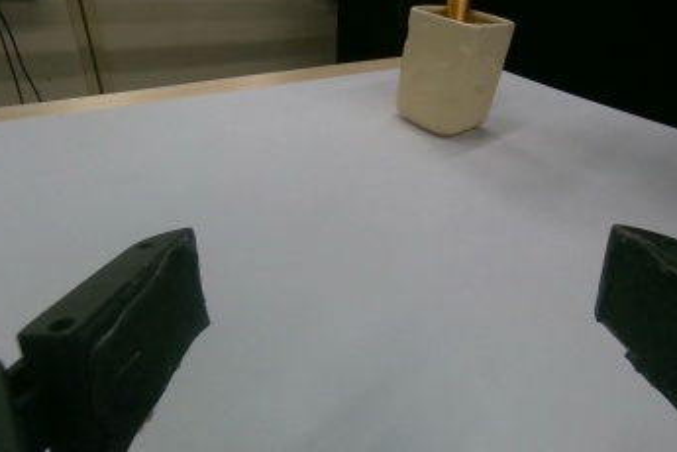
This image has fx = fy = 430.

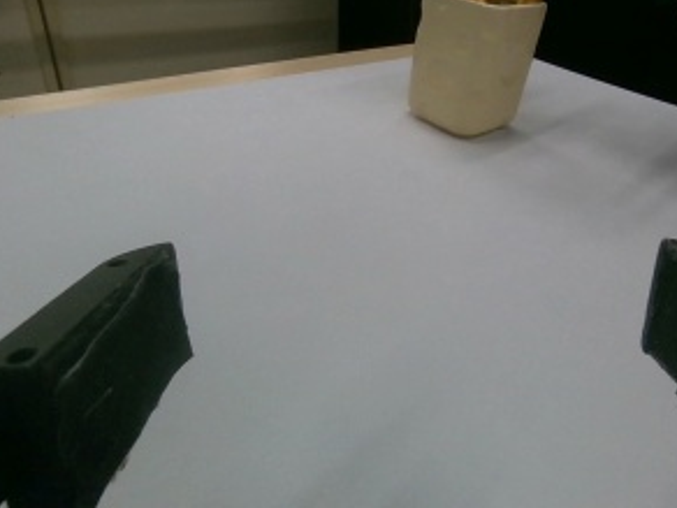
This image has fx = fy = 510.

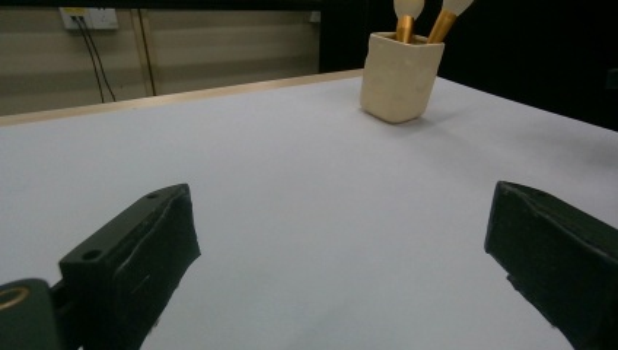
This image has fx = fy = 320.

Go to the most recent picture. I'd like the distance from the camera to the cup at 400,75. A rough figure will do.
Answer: ~0.41 metres.
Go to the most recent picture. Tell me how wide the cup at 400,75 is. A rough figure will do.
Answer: ~0.10 metres.
